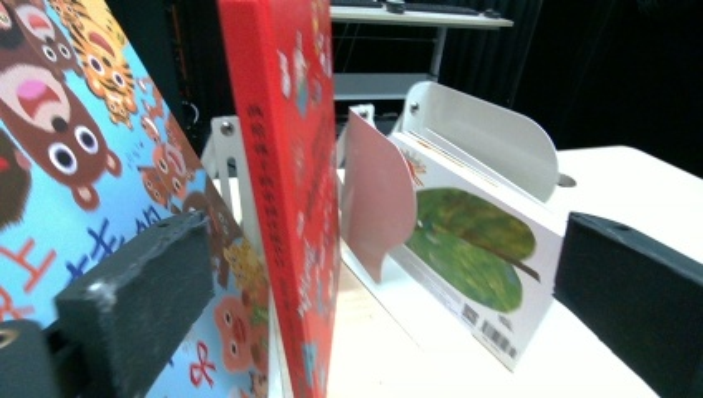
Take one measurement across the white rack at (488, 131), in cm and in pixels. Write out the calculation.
Physical span ≈ 4.4 cm
Opposite edges: (472, 157), (498, 106)
Apparent span = √((498 − 472)² + (157 − 106)²) = 57 px
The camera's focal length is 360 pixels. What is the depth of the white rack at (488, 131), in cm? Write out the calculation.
Depth = focal length × physical span / apparent span = 360 × 4.4 / 57 = 27.8 cm
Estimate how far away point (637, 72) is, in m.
1.454
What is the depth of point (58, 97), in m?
0.140
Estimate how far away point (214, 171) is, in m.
0.267
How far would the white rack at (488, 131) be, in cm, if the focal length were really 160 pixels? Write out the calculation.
Depth = focal length × physical span / apparent span = 160 × 4.4 / 57 = 12.4 cm
